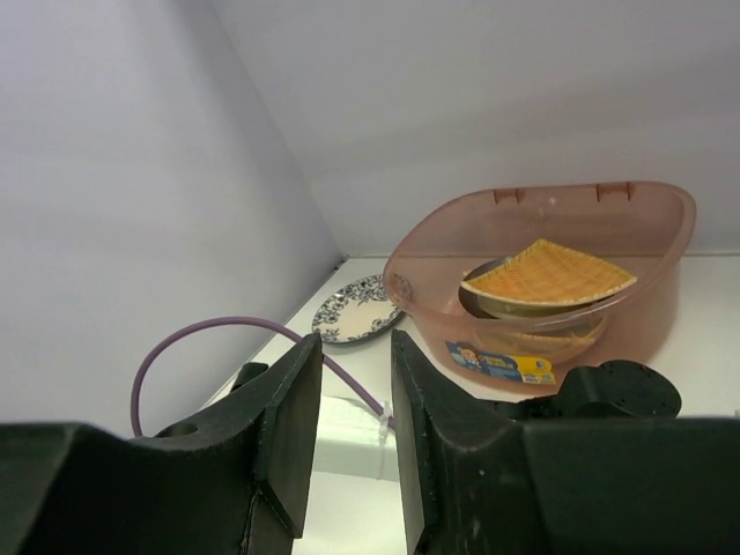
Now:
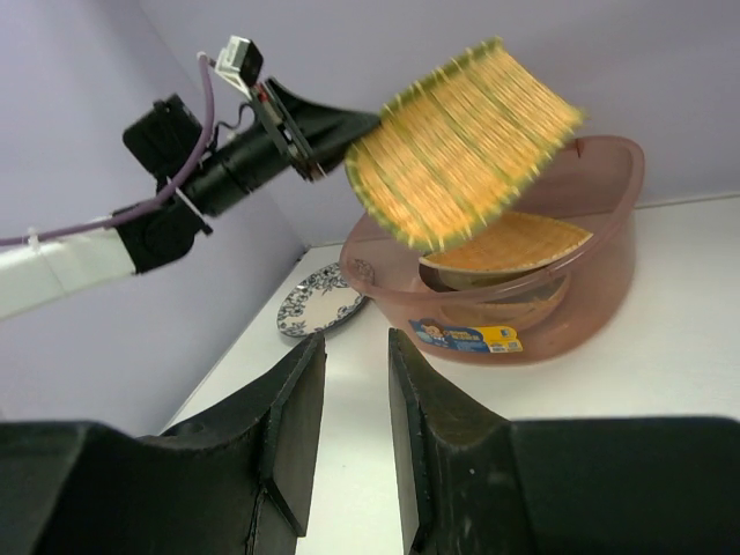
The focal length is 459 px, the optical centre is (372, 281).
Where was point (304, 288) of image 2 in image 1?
[341, 297]
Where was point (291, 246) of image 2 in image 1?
[330, 254]
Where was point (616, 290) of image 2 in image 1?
[655, 336]
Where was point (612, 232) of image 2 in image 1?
[657, 279]
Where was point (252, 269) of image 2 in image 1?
[291, 273]
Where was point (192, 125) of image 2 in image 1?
moved
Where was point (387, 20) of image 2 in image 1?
[453, 49]
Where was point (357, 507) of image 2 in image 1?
[375, 516]
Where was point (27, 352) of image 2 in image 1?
[79, 326]
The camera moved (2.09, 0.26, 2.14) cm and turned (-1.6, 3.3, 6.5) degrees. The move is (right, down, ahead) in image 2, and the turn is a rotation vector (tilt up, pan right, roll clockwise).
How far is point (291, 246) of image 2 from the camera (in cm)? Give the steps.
Same point in image 1: (330, 254)
Lens distortion: small
Corrected for the turn = (330, 254) rotated by (1.6, -3.3, -6.5) degrees = (300, 247)
Parallax in x = 300 - 291 = 9 px, too small to triangulate
Estimated depth ~ 120.1 cm
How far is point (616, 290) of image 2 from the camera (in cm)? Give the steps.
Same point in image 1: (655, 336)
Lens distortion: small
Corrected for the turn = (655, 336) rotated by (1.6, -3.3, -6.5) degrees = (623, 292)
Parallax in x = 623 - 616 = 7 px, too small to triangulate
Estimated depth ~ 56.4 cm
